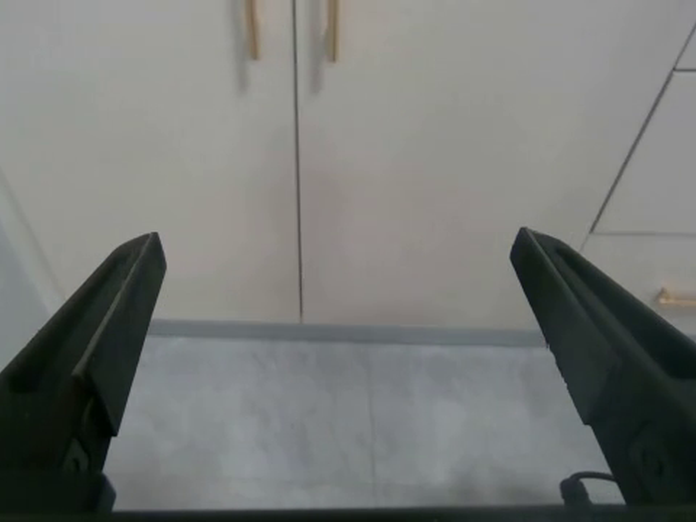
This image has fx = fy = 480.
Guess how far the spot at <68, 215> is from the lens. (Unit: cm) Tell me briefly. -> Along the camera's viewing axis, the spot at <68, 215> is 54.0 centimetres out.
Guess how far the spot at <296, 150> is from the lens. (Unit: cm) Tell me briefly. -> Along the camera's viewing axis, the spot at <296, 150> is 49.6 centimetres out.
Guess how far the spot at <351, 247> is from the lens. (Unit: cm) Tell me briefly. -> Along the camera's viewing axis, the spot at <351, 247> is 58.2 centimetres out.
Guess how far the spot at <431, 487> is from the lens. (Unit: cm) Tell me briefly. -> Along the camera's viewing axis, the spot at <431, 487> is 67.8 centimetres out.
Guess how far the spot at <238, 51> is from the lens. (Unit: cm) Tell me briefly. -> Along the camera's viewing axis, the spot at <238, 51> is 43.2 centimetres out.
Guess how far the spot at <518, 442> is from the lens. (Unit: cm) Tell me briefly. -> Along the camera's viewing axis, the spot at <518, 442> is 73.2 centimetres out.
